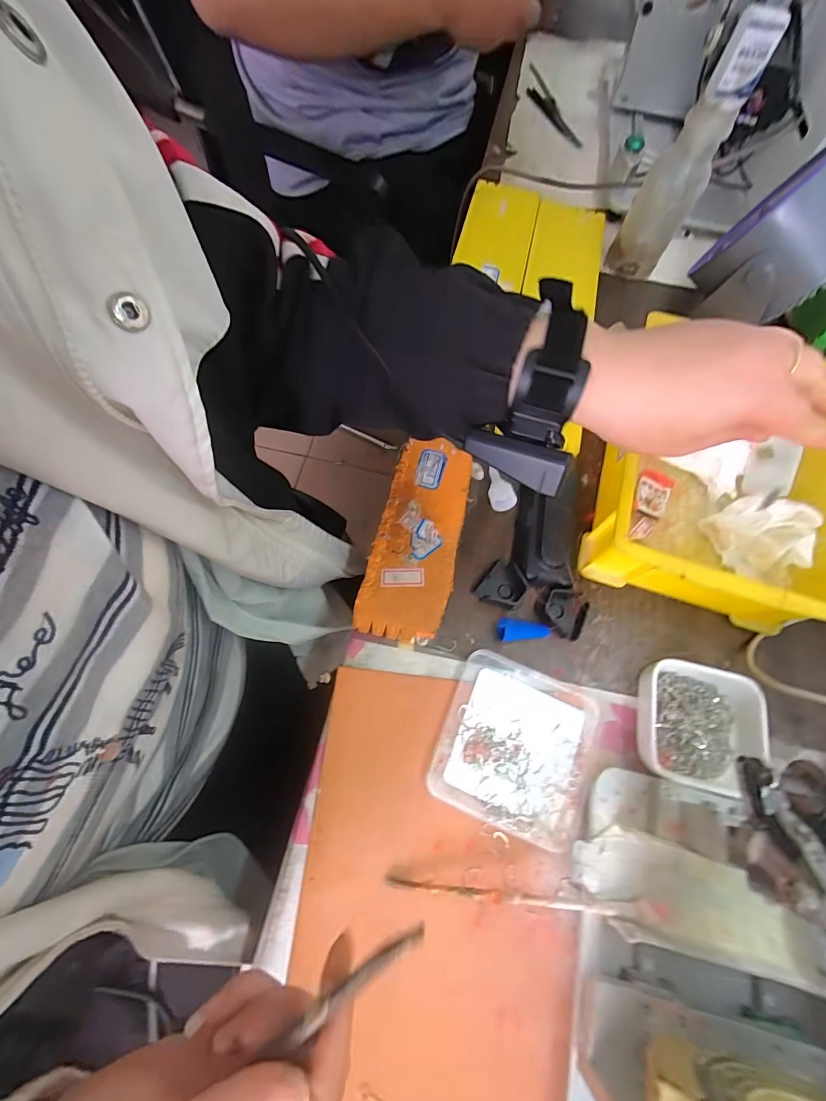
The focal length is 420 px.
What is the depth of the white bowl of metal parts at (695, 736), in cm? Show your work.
Endpoints: (703, 664), (703, 790)
Real size ≈ 9.2 cm
Size in the image = 790 - 664 = 126 px
Distance = focal length × real size / size in the image = 420 × 9.2 / 126 = 30.7 cm
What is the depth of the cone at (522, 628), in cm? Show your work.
Endpoints: (495, 630), (550, 630)
Real size ≈ 4.4 cm
Size in the image = 550 - 495 = 55 px
Distance = focal length × real size / size in the image = 420 × 4.4 / 55 = 33.6 cm
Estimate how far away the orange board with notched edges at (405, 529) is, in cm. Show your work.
Endpoints: (446, 442), (389, 641)
Real size ≈ 17.6 cm
Size in the image = √((446 - 389)² + (641 - 442)²) = 207 px
Distance = focal length × real size / size in the image = 420 × 17.6 / 207 = 35.7 cm
